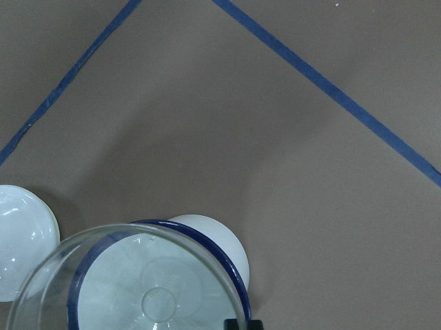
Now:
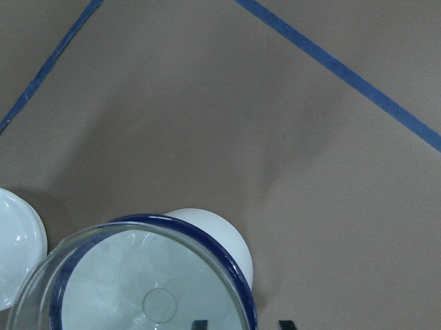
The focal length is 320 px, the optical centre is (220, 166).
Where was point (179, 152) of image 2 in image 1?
[187, 162]
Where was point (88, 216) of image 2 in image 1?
[100, 217]
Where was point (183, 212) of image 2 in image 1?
[187, 217]
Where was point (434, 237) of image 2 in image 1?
[416, 252]
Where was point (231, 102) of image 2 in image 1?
[237, 119]
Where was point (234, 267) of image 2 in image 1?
[233, 270]
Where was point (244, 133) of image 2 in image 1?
[248, 148]
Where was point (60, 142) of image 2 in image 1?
[77, 147]
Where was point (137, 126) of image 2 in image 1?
[149, 136]
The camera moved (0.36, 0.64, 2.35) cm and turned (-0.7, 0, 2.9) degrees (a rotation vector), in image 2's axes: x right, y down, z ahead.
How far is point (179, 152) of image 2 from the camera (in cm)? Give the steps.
Match in image 1: (187, 162)
Lens distortion: small
Corrected for the turn = (187, 162) rotated by (0.7, 0, -2.9) degrees = (187, 160)
Disparity in x = 187 - 179 = 8 px, too small to triangulate
Depth ~ 26.7 cm
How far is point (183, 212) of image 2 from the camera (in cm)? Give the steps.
Match in image 1: (187, 217)
Lens distortion: small
Corrected for the turn = (187, 217) rotated by (0.7, 0, -2.9) degrees = (190, 215)
Disparity in x = 190 - 183 = 7 px, too small to triangulate
Depth ~ 25.7 cm
